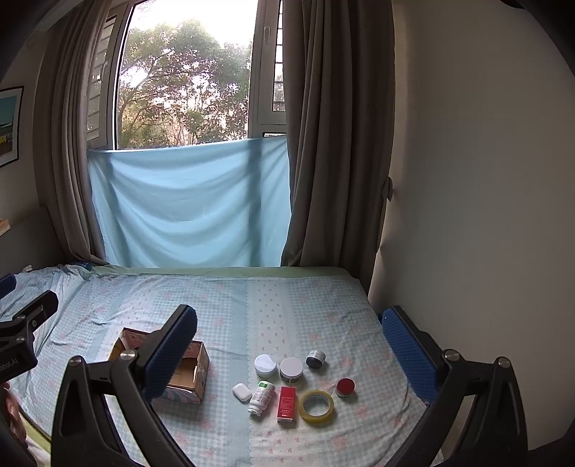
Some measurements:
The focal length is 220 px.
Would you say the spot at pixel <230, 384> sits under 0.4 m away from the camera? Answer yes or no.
No.
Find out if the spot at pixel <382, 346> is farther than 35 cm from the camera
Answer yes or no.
Yes.
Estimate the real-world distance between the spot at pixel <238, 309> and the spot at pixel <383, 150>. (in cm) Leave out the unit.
92.4
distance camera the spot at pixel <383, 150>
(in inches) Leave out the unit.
33.9
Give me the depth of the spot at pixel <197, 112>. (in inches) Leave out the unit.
37.0
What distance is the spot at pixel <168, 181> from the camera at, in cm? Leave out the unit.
104.5
